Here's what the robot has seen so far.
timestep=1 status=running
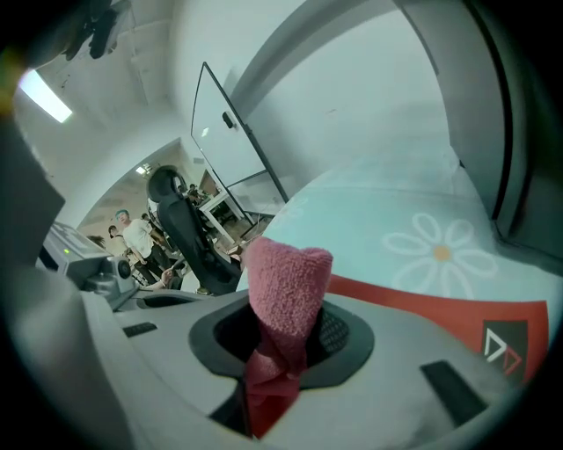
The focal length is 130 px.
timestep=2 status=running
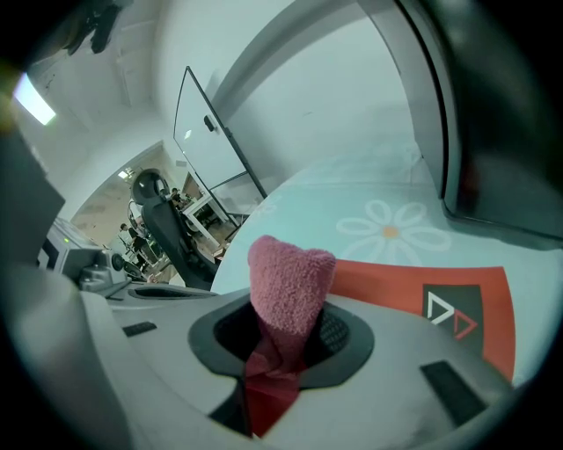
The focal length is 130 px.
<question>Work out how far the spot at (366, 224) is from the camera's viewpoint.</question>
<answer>18.2 cm, roughly.</answer>
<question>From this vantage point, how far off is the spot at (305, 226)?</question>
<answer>That's 24.9 cm.</answer>
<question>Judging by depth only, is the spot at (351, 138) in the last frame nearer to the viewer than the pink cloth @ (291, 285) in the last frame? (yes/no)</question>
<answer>no</answer>
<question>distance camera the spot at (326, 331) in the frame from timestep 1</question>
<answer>That's 6.1 cm.</answer>
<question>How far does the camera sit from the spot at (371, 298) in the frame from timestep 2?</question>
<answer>The spot at (371, 298) in the frame from timestep 2 sits about 8.4 cm away.</answer>
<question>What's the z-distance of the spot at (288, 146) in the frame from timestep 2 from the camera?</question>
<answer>Maybe 85.0 cm.</answer>
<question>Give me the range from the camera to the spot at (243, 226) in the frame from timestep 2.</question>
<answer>Roughly 38.7 cm.</answer>
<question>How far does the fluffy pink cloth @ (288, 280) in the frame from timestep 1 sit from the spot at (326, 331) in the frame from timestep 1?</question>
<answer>4.0 cm</answer>
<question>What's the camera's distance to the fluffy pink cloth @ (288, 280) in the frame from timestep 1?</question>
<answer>Close to 6.3 cm.</answer>
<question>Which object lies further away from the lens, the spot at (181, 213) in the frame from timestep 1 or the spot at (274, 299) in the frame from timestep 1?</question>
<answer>The spot at (181, 213) in the frame from timestep 1 sits farther back.</answer>
